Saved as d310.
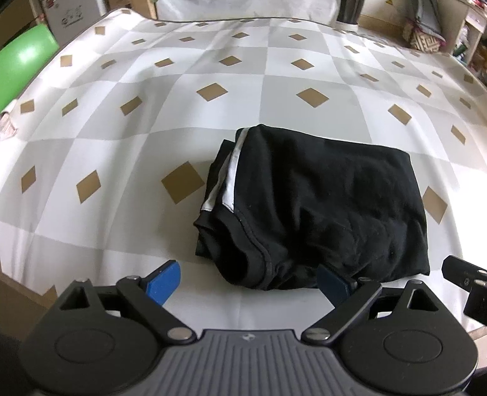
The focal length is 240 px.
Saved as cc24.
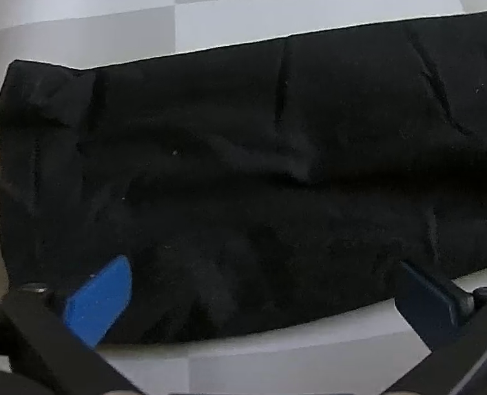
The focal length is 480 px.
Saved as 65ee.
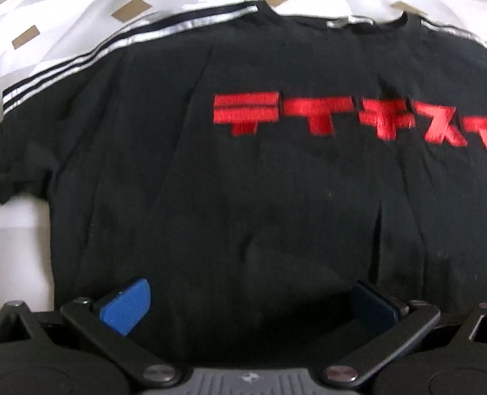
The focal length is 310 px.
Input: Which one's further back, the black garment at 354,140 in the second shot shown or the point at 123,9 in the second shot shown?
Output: the point at 123,9 in the second shot shown
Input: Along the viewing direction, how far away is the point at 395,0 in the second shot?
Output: ~10.0 inches
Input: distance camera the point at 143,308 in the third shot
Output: ~5.1 inches
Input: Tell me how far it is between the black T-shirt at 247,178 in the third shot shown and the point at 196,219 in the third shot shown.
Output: ~1.4 inches
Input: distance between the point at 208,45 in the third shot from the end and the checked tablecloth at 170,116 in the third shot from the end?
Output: ~15.0 inches
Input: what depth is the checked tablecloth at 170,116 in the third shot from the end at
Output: ~13.8 inches
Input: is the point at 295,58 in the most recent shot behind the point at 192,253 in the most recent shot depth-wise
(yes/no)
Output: yes
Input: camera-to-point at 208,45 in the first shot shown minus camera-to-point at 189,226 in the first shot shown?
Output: ~12.8 inches
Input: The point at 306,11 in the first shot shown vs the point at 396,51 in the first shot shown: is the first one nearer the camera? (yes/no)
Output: no
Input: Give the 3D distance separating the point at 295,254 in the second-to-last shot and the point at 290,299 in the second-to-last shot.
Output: ~0.7 inches
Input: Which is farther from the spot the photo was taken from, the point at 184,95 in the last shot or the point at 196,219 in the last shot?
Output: the point at 184,95 in the last shot
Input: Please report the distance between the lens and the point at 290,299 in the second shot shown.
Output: ~7.5 inches
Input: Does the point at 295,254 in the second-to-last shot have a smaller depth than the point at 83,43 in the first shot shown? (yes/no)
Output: yes
